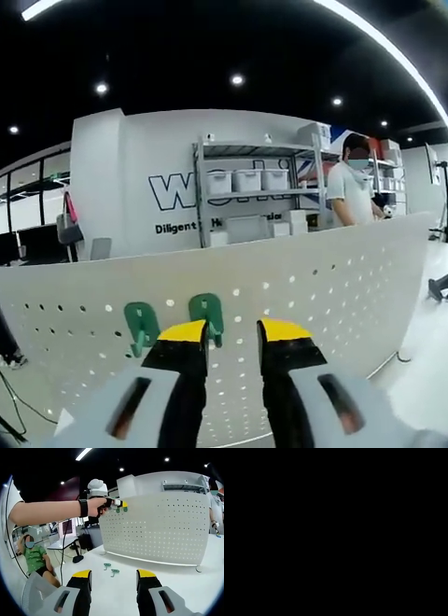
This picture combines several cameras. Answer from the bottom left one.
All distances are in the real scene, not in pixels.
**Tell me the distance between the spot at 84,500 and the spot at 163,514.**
0.328 m.

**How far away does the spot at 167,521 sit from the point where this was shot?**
0.280 m.

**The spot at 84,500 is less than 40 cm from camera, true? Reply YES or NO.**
YES.

